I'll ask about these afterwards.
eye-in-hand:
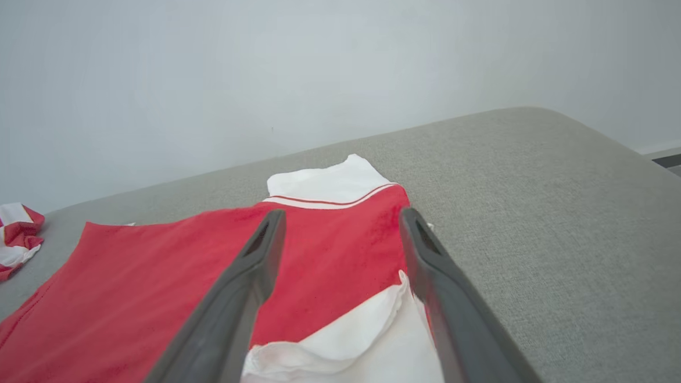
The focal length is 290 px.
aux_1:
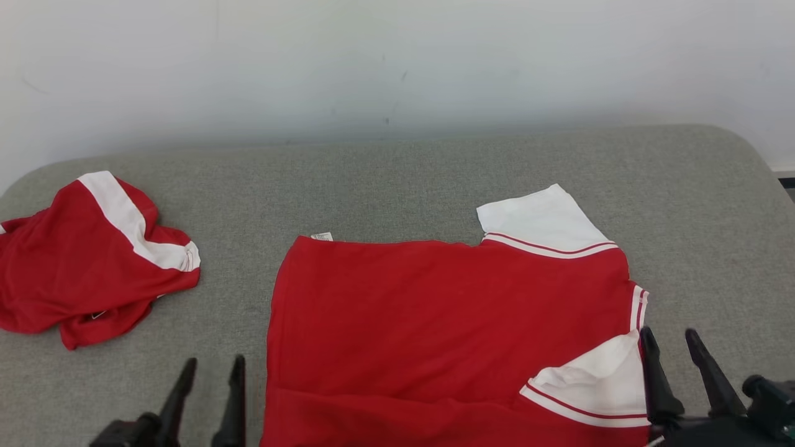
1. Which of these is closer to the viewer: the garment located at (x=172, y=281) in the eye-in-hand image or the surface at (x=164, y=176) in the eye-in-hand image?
The nearer to the camera, of the garment located at (x=172, y=281) in the eye-in-hand image and the surface at (x=164, y=176) in the eye-in-hand image, is the garment located at (x=172, y=281) in the eye-in-hand image.
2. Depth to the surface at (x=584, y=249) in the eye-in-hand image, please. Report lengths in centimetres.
The photo places the surface at (x=584, y=249) in the eye-in-hand image at a depth of 20.4 cm.
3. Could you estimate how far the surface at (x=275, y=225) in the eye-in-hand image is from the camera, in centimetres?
Relative to the camera, the surface at (x=275, y=225) in the eye-in-hand image sits at a depth of 10.1 cm.
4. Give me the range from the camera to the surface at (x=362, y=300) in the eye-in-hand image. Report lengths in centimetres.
The camera is separated from the surface at (x=362, y=300) in the eye-in-hand image by 21.4 cm.
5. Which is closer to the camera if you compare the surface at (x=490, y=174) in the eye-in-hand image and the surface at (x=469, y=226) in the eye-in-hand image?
Of the surface at (x=490, y=174) in the eye-in-hand image and the surface at (x=469, y=226) in the eye-in-hand image, nearest the camera position is the surface at (x=469, y=226) in the eye-in-hand image.
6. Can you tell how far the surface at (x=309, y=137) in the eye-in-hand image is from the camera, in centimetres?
From where the picture was taken, the surface at (x=309, y=137) in the eye-in-hand image is about 65.6 cm away.
